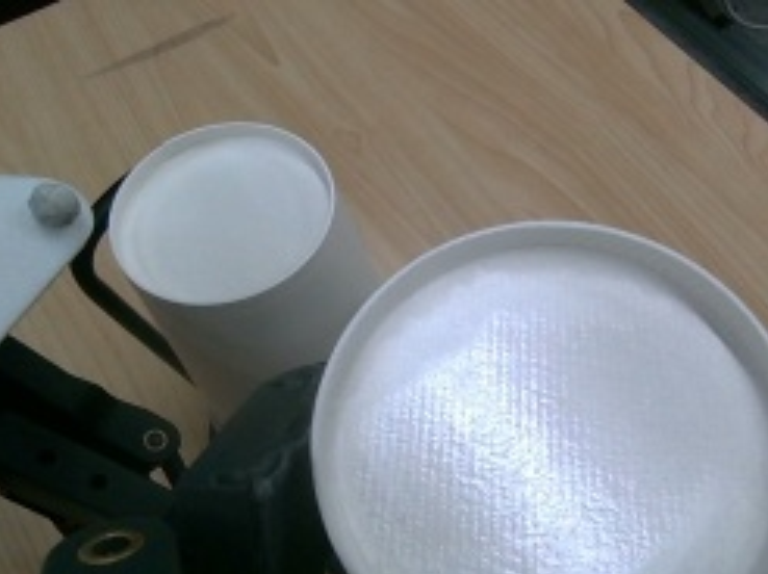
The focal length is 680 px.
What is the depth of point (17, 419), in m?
0.132
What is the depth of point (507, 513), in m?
0.076
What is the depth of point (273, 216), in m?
0.165
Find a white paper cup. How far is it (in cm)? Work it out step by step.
Pixel: (238, 251)
Edge pixels: (152, 307), (339, 194)
Span in pixels = √((339 − 152)² + (307 − 194)²) = 218 px
True span ≈ 5.1 cm
Distance = focal length × true span / span in pixels = 680 × 5.1 / 218 = 15.9 cm
